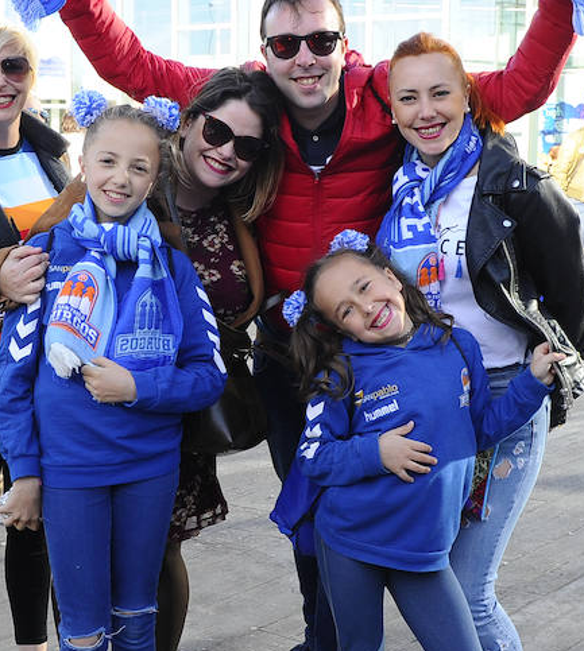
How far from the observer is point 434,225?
128 inches

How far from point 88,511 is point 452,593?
36.2 inches

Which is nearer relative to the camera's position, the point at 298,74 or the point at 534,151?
the point at 298,74

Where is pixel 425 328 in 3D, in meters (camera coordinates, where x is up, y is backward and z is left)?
(-0.01, -3.14, -0.33)

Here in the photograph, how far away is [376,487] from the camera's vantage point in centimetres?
309

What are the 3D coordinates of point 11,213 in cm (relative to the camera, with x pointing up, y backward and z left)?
(32, -358, 80)

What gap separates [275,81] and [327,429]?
38.1 inches

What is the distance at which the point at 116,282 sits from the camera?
10.6 feet

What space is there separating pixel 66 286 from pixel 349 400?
0.77 meters

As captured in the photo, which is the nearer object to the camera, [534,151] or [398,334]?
[398,334]

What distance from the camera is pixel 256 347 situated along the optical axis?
360 cm

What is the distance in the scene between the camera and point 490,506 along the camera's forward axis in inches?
130

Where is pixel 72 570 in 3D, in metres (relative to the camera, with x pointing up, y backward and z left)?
(-0.62, -3.16, 0.55)

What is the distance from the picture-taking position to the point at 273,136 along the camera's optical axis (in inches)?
134

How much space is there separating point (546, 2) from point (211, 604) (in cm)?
255

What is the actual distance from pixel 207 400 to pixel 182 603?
80 cm

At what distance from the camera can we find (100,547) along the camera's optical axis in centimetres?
317

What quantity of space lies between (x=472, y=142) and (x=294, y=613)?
213 centimetres

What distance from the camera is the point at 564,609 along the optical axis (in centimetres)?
472

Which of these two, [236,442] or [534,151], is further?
[534,151]

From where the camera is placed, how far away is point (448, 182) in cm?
322
